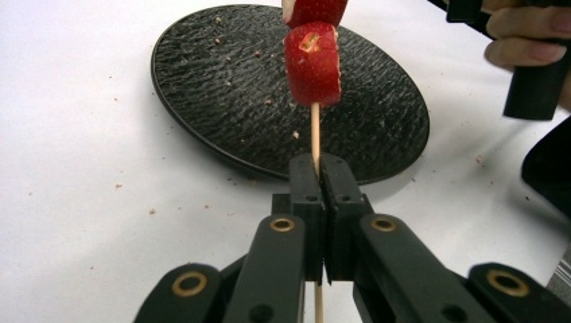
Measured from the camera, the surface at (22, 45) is 20 centimetres away.
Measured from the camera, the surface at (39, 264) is 12 centimetres away.
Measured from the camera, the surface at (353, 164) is 18 centimetres away.
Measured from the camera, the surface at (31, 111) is 17 centimetres away.
